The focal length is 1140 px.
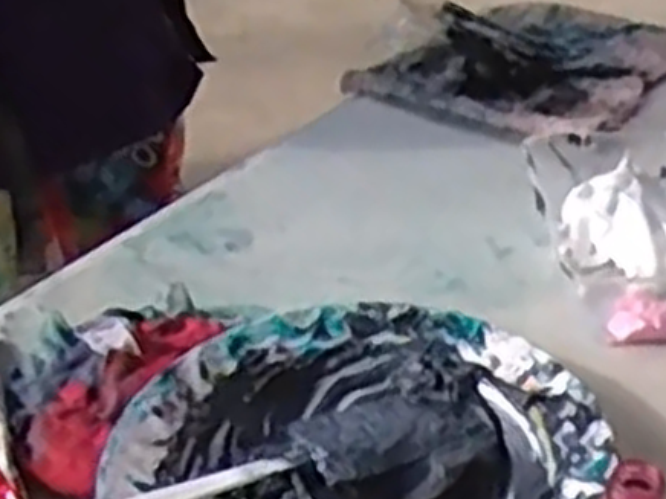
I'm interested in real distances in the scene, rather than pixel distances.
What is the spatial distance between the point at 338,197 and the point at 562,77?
0.752ft

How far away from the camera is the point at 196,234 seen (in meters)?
0.711

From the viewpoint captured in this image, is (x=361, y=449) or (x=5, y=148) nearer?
(x=361, y=449)

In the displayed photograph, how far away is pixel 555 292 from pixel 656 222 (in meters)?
0.072

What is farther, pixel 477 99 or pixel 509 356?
pixel 477 99

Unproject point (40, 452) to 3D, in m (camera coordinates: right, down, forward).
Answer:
(-0.133, 0.093, 0.546)

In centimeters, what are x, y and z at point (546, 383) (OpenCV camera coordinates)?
(10.4, 6.5, 55.2)

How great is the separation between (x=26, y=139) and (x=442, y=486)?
457mm

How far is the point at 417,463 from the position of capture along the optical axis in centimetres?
52.3

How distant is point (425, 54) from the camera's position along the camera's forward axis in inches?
36.20

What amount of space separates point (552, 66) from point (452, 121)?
3.81 inches

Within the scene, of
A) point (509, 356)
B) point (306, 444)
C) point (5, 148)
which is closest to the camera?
point (306, 444)

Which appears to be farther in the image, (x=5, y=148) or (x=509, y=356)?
(x=5, y=148)

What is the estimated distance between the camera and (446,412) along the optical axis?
0.552 meters

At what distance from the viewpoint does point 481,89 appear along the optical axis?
88.6 cm

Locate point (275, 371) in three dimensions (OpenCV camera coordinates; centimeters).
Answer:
(-2.8, 6.1, 58.0)

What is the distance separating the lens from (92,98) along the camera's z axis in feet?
2.796

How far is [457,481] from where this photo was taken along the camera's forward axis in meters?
0.518

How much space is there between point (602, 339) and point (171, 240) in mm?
267

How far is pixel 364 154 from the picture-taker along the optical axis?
808mm

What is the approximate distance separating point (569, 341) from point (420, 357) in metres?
0.100

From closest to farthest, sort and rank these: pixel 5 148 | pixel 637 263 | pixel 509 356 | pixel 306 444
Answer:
pixel 306 444 < pixel 509 356 < pixel 637 263 < pixel 5 148

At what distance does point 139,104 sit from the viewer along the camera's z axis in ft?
2.926
